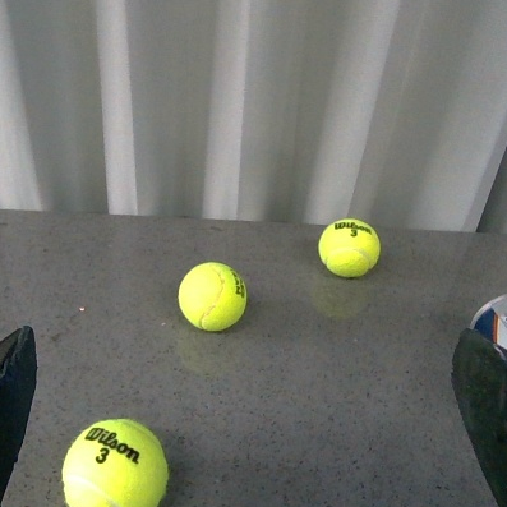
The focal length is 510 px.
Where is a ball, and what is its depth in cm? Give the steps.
Pixel: (115, 470)
Edge pixels: (63, 475), (167, 475)
Size in pixels = 167 - 63 = 104 px
Physical size ≈ 6.5 cm
Distance from the camera = focal length * physical size / size in pixels = 510 * 6.5 / 104 = 31.9 cm
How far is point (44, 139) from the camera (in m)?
0.659
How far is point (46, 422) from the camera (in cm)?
40.3
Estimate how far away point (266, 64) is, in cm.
59.4
